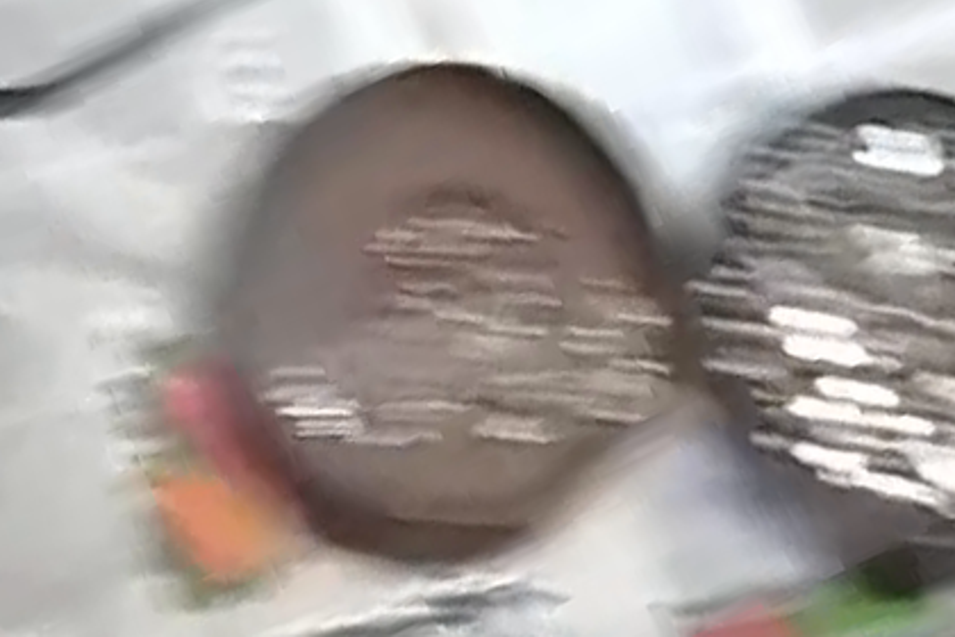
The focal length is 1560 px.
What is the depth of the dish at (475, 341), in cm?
40.3
